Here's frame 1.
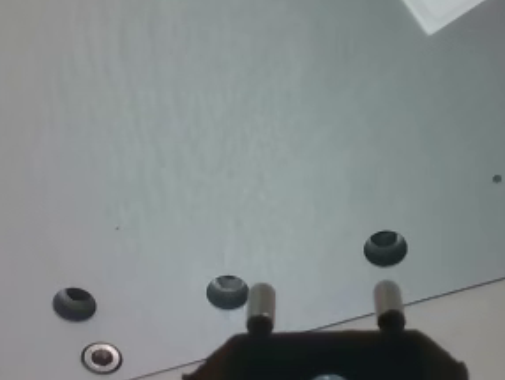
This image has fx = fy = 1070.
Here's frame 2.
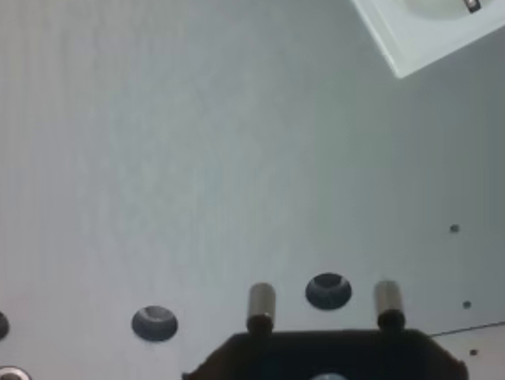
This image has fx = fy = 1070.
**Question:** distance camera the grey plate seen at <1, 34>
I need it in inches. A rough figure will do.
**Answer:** 14

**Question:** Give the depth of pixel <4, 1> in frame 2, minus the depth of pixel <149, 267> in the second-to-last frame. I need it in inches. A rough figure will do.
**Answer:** -4

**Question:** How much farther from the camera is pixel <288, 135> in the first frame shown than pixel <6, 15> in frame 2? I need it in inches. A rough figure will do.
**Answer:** 2

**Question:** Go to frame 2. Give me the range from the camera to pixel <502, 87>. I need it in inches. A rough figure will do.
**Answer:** 15

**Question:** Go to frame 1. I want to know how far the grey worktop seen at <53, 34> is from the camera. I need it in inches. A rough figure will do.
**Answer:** 16

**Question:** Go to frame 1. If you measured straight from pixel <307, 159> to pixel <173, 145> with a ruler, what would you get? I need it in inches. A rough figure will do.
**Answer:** 2

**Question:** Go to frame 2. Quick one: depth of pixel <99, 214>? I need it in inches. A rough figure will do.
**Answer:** 16

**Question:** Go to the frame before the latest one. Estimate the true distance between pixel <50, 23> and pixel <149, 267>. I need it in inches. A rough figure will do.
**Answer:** 4

